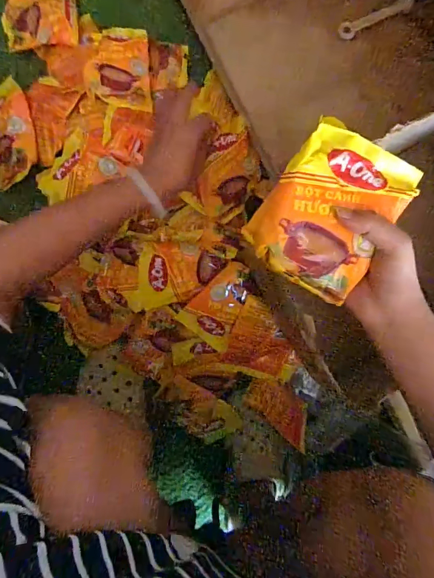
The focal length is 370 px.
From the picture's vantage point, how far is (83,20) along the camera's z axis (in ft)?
1.97

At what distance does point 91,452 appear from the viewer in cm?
55.8

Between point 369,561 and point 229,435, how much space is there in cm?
24.9

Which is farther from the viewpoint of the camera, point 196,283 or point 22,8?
point 22,8

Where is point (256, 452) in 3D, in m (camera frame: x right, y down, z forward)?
(0.065, 0.271, 0.610)

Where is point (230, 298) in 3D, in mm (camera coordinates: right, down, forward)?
(19, 14, 527)

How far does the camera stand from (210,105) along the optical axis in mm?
611

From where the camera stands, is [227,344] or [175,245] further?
[227,344]

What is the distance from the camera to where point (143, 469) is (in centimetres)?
58.0

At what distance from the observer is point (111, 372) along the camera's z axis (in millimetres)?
580

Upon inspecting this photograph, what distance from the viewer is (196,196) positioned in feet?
1.81

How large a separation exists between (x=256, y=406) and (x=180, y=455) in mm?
150

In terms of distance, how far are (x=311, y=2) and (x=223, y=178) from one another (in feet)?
0.88

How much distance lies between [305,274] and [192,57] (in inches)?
18.59

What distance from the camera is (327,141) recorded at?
29.5 centimetres

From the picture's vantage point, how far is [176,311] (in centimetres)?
53.4

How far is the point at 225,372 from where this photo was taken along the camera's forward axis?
0.60 m

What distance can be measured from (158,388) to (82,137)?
388mm

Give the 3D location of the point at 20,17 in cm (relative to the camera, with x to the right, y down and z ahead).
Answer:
(-30.6, -42.2, 57.4)

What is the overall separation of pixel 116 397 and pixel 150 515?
0.19 metres

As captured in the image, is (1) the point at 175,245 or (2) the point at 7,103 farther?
(2) the point at 7,103
